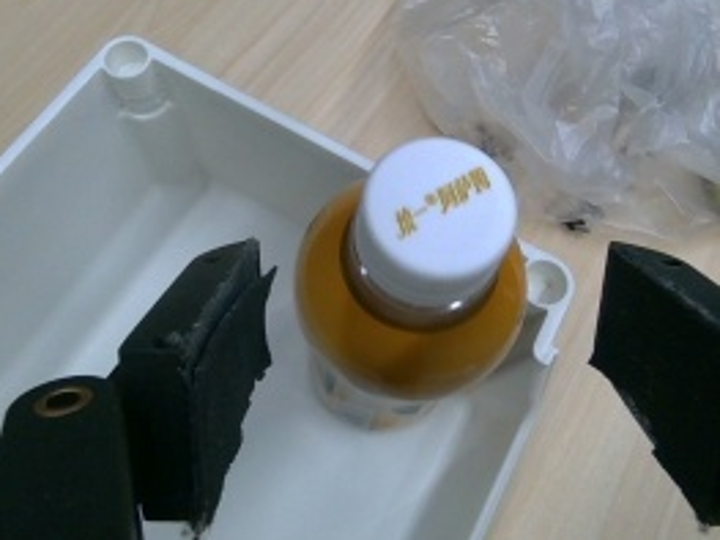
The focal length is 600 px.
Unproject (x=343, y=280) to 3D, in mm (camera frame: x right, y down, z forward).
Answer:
(-4, 2, 135)

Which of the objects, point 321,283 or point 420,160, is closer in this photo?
point 420,160

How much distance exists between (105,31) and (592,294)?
0.289 meters

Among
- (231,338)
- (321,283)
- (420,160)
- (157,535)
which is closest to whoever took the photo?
(231,338)

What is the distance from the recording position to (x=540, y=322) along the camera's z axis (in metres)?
0.197

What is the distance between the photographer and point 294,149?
8.85 inches

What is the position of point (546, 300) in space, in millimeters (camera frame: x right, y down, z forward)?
(63, 10, 200)

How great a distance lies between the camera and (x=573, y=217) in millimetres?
281

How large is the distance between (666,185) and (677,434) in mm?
220

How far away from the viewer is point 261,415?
0.260m

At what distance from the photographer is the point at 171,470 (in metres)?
0.073

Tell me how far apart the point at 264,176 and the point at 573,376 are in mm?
165

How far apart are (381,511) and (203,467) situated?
0.193 m

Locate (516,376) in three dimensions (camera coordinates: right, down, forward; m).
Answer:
(0.057, 0.039, 0.217)

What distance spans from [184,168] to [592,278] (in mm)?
202

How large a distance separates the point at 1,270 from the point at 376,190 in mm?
181

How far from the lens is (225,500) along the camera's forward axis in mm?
249

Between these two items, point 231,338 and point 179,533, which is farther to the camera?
point 179,533

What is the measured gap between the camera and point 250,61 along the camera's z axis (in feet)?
1.043

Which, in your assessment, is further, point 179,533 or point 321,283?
point 179,533

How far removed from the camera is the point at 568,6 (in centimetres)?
23.9

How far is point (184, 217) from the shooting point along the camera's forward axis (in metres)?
0.286

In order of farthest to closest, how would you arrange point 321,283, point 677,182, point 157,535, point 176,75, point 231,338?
point 677,182 > point 157,535 > point 176,75 > point 321,283 > point 231,338
